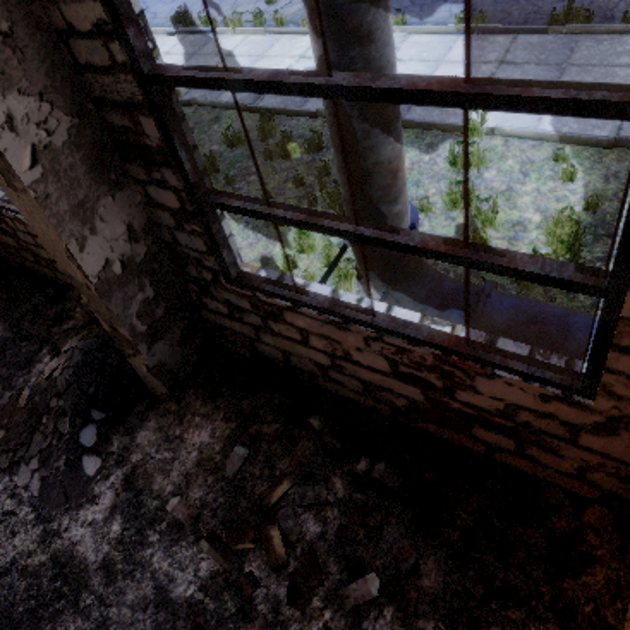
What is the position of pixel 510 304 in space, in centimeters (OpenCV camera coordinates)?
(175, -14, 538)

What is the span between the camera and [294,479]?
205 inches

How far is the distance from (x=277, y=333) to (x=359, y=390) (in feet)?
2.99

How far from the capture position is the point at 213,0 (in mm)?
14451

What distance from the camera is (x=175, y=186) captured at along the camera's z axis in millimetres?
4104

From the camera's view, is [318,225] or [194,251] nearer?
[318,225]

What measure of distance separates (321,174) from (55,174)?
497cm

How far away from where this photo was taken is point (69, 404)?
5.85 meters

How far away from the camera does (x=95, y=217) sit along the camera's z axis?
4.14 m

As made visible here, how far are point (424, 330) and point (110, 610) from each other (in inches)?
140

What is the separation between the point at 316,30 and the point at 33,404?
5.03 meters

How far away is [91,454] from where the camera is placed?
5714 mm

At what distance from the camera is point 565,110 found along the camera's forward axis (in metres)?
2.35

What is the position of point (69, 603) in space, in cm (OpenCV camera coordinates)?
(-218, 250, 489)

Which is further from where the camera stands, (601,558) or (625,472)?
(601,558)

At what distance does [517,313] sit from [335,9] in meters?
3.18

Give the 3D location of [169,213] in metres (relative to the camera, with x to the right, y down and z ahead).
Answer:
(-1.25, -0.88, 4.48)

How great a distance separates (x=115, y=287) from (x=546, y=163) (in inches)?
241

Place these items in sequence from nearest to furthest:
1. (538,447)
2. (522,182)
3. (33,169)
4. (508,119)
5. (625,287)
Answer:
(625,287) < (33,169) < (538,447) < (522,182) < (508,119)

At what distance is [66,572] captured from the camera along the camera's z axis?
16.6 ft

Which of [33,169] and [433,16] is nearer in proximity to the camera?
[33,169]

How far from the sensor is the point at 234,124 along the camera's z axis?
10.1 metres

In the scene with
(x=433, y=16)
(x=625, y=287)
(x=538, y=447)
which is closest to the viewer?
(x=625, y=287)
